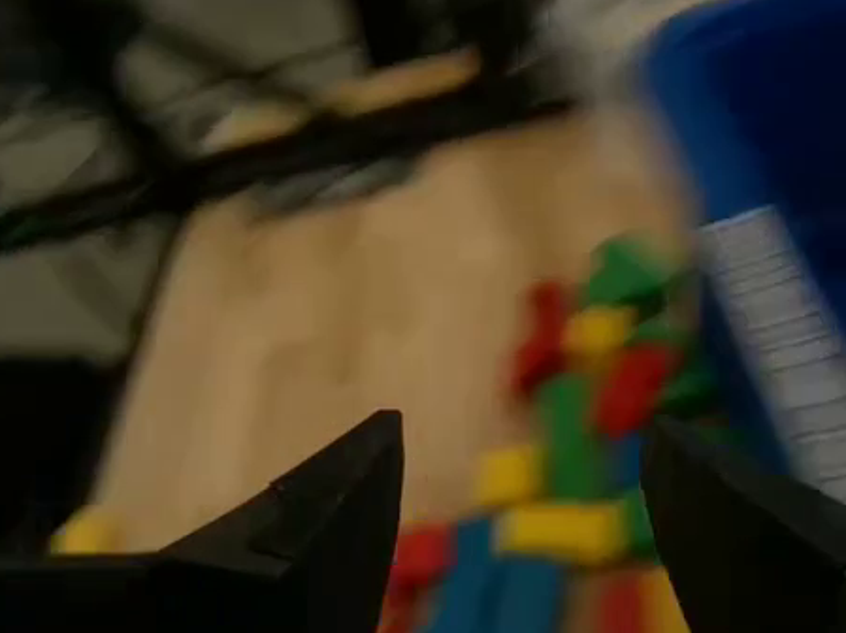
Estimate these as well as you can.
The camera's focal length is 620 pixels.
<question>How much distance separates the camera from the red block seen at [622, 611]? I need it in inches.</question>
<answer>Roughly 12 inches.</answer>
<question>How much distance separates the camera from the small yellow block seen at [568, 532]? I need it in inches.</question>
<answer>Roughly 13 inches.</answer>
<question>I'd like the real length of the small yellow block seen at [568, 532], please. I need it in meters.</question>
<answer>I make the small yellow block seen at [568, 532] about 0.07 meters.</answer>
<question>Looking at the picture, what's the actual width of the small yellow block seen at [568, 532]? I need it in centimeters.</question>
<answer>It's about 3 centimeters across.</answer>
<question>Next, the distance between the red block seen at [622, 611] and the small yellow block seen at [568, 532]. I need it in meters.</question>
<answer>That's roughly 0.05 meters.</answer>
